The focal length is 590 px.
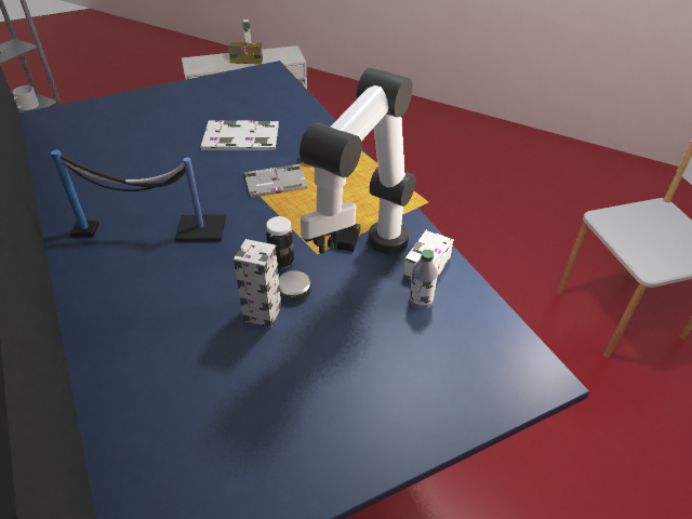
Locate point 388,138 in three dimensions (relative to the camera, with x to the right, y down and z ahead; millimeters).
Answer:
(96, -272, 1325)

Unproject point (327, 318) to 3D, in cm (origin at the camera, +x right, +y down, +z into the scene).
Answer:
(-4.6, 14.3, 142.8)

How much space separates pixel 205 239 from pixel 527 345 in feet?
2.898

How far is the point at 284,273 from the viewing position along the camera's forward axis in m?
1.491

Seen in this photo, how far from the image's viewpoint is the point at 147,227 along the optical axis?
1.667m

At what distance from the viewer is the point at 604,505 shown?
2012 mm

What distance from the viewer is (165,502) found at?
109.6 centimetres

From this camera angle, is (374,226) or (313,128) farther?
(374,226)

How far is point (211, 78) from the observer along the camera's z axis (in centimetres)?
233.3

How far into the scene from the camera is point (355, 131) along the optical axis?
1.151 metres

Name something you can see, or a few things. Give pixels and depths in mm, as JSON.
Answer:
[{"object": "jar", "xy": [281, 239], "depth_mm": 1473}, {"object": "can", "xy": [294, 287], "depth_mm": 1455}, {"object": "book", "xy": [240, 135], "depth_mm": 2004}, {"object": "bottle", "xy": [423, 280], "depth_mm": 1384}]

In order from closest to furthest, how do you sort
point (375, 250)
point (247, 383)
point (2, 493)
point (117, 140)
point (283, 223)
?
point (2, 493) < point (247, 383) < point (283, 223) < point (375, 250) < point (117, 140)

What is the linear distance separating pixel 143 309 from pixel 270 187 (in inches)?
22.03

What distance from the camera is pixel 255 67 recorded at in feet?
7.897

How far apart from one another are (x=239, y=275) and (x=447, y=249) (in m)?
0.543

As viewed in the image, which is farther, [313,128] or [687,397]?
[687,397]

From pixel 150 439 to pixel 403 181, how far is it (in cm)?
82.0

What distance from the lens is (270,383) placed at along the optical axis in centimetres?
129.0
